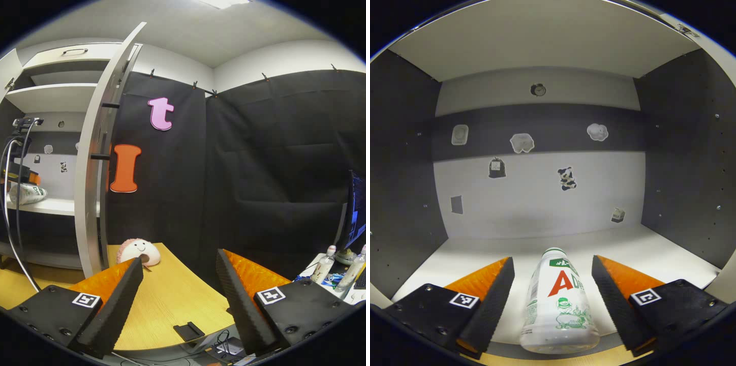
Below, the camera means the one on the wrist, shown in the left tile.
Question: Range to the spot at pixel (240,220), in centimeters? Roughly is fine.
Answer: 99 cm.

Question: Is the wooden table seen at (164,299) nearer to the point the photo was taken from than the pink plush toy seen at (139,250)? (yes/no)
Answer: Yes.

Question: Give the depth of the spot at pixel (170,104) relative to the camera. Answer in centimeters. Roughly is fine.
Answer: 105 cm.

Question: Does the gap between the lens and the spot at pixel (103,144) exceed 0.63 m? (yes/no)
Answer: No.

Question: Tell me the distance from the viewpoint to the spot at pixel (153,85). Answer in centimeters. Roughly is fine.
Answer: 100 cm.

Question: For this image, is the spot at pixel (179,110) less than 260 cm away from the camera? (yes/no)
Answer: Yes.

